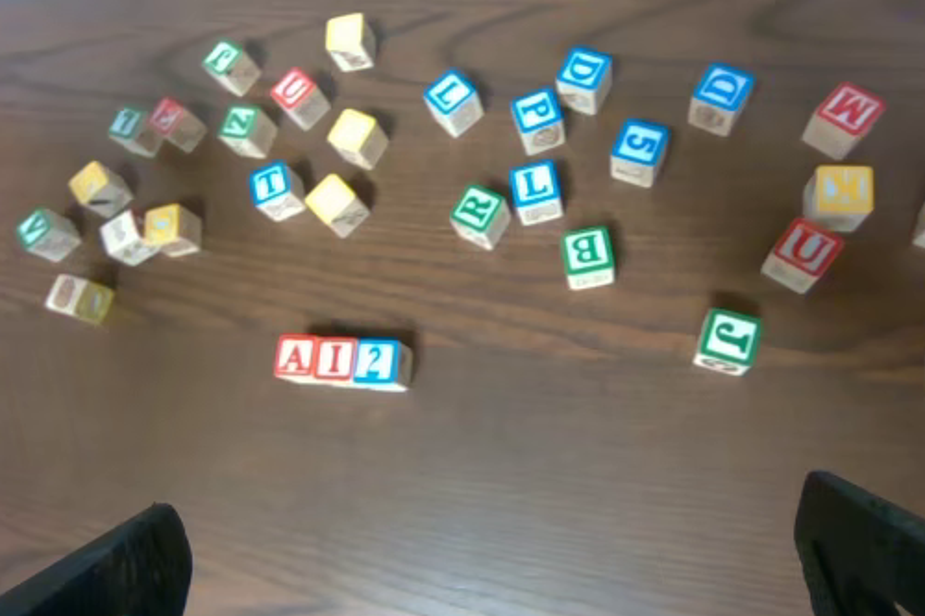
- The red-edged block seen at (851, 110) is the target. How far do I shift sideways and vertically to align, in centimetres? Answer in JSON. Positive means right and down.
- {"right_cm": 23.5, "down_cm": -3.7}
